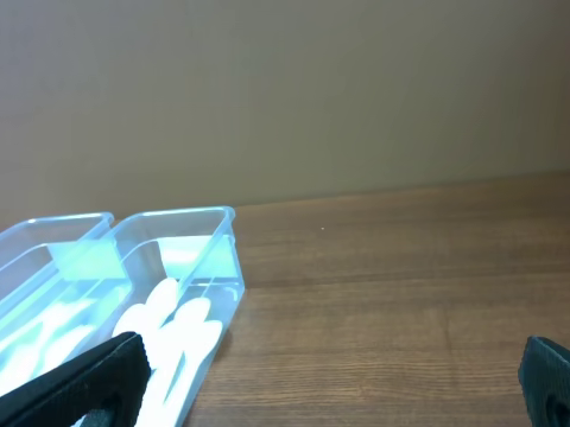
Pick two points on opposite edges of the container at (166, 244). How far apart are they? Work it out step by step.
Real size ≈ 25.6 cm
Edge pixels: (4, 316), (232, 316)
Size in the image = 232 − 4 = 228 px
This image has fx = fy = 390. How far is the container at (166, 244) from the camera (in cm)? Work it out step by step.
Distance = focal length × real size ÷ size in the image = 390 × 25.6 ÷ 228 = 43.8 cm
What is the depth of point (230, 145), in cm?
61.2
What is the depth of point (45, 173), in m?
0.646
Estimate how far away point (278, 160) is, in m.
0.621
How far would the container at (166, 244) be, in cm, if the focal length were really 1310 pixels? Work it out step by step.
Distance = focal length × real size ÷ size in the image = 1310 × 25.6 ÷ 228 = 147.1 cm
